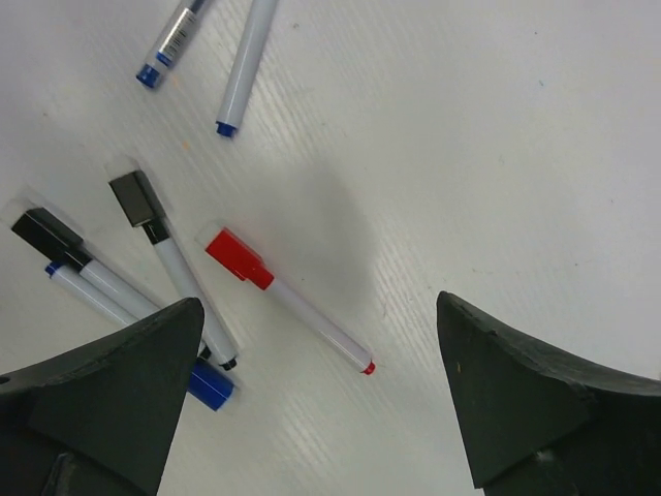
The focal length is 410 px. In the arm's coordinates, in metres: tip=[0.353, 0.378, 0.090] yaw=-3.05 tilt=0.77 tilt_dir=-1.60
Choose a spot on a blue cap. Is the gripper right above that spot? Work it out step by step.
Blue cap: at (212, 388)
Going straight down, the gripper lands at: (309, 277)
Offset right in the image ≈ -0.049 m
Offset up in the image ≈ -0.052 m
Image right, in the arm's axes = (cos(yaw), sin(yaw)) = (cos(-3.05), sin(-3.05)) = (-0.996, -0.091)
Image up, in the arm's axes = (-sin(yaw), cos(yaw)) = (0.091, -0.996)
Move = offset right × image right + offset up × image up = -0.049 × (-0.996, -0.091) + (-0.052) × (0.091, -0.996) = (0.044, 0.056) m
Goal = tip + move = (0.353, 0.378) + (0.044, 0.056) = (0.397, 0.434) m
Length of the move = √(0.044² + 0.056²) = 0.071 m
Lined up (within 0.02 m)? 0.071 ≥ 0.02, so no
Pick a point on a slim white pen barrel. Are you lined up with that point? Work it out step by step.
Slim white pen barrel: at (356, 355)
Going straight down, the gripper lands at: (309, 277)
Offset right in the image ≈ 0.023 m
Offset up in the image ≈ -0.042 m
Image right, in the arm's axes = (cos(yaw), sin(yaw)) = (cos(-3.05), sin(-3.05)) = (-0.996, -0.091)
Image up, in the arm's axes = (-sin(yaw), cos(yaw)) = (0.091, -0.996)
Move = offset right × image right + offset up × image up = 0.023 × (-0.996, -0.091) + (-0.042) × (0.091, -0.996) = (-0.027, 0.040) m
Goal = tip + move = (0.353, 0.378) + (-0.027, 0.040) = (0.326, 0.418) m
Length of the move = √((-0.027)² + 0.040²) = 0.048 m
Lined up (within 0.02 m)? 0.048 ≥ 0.02, so no
